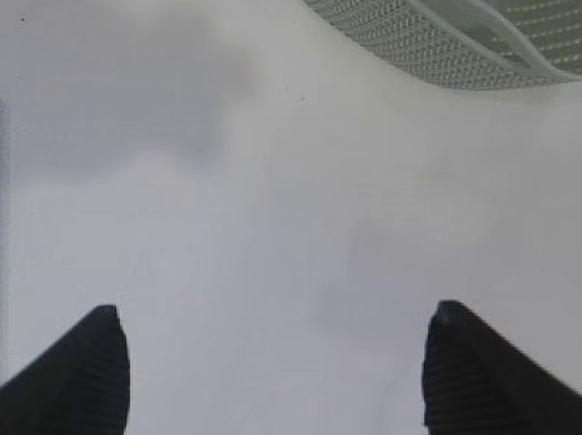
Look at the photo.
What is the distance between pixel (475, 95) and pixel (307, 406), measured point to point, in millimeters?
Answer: Roughly 193 millimeters.
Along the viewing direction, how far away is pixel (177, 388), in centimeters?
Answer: Roughly 28.3 centimeters.
